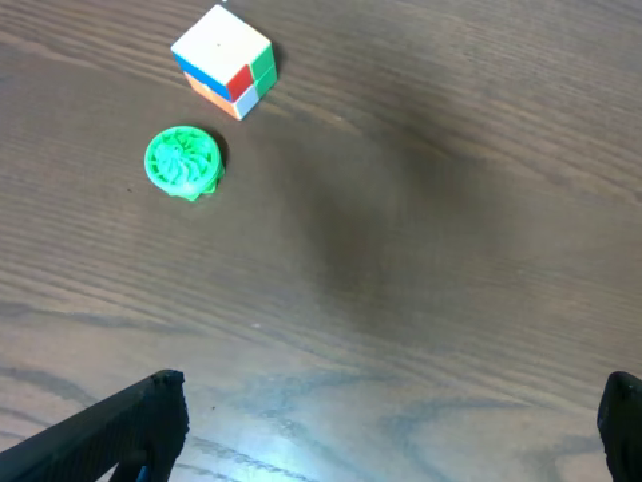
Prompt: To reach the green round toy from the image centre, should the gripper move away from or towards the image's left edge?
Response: Towards

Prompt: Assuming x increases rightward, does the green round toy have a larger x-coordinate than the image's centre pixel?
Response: No

